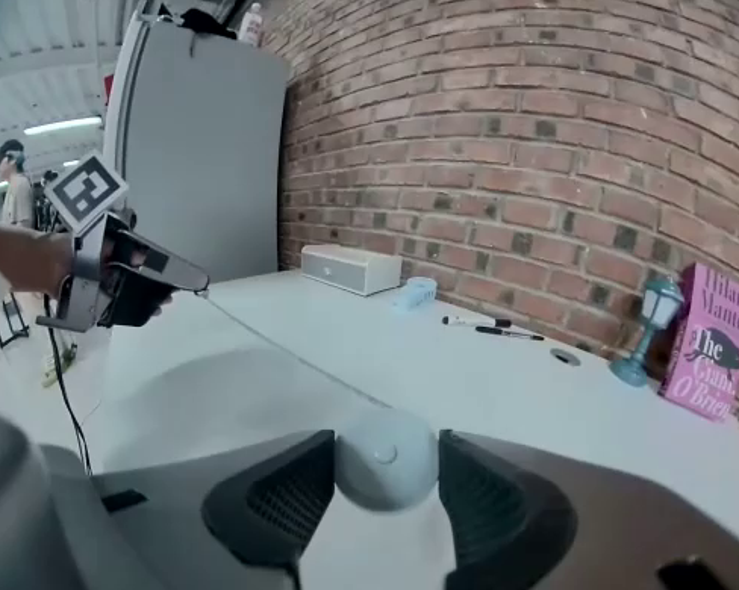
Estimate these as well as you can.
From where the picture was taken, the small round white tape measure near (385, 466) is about 0.081m away.
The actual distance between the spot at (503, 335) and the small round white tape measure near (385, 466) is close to 0.372m.
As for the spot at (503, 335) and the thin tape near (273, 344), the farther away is the spot at (503, 335).
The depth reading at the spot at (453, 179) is 0.461m.
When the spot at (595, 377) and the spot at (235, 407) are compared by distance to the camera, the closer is the spot at (235, 407).
